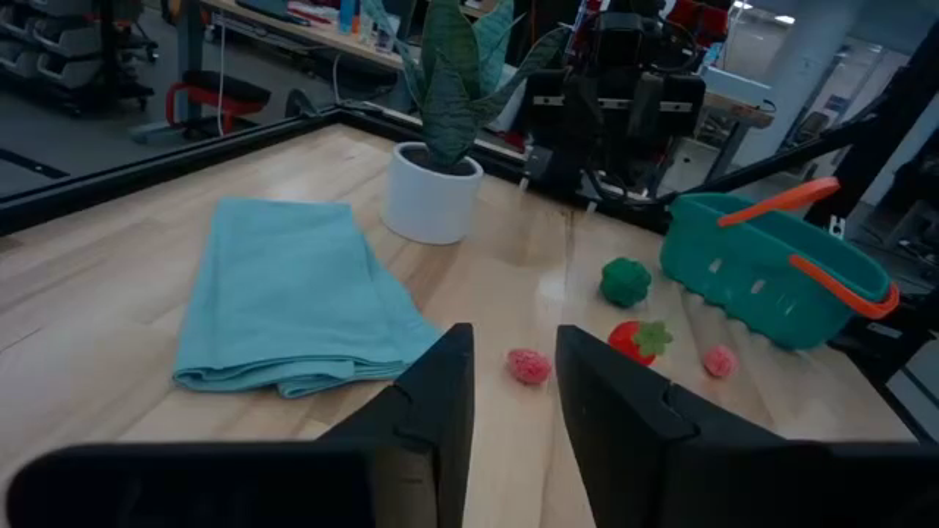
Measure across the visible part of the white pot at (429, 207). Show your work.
Physical size ≈ 8.9 cm
Edges: (387, 184), (475, 205)
Size in the image = √((475 - 387)² + (205 - 184)²) = 90 px
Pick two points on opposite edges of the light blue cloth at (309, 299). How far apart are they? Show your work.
Physical size ≈ 14.9 cm
Edges: (193, 293), (412, 306)
Size in the image = √((412 - 193)² + (306 - 293)²) = 219 px
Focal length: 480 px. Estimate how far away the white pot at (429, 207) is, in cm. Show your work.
Distance from the camera = focal length · physical size / size in the image = 480 · 8.9 / 90 = 47.5 cm
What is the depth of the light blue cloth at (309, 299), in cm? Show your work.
Distance from the camera = focal length · physical size / size in the image = 480 · 14.9 / 219 = 32.7 cm
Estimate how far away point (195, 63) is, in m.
2.76
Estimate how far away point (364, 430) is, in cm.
6.0
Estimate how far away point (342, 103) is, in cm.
78.9
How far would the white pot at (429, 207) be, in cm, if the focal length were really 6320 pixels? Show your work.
Distance from the camera = focal length · physical size / size in the image = 6320 · 8.9 / 90 = 625.0 cm
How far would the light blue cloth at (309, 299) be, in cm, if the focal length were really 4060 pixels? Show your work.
Distance from the camera = focal length · physical size / size in the image = 4060 · 14.9 / 219 = 276.2 cm
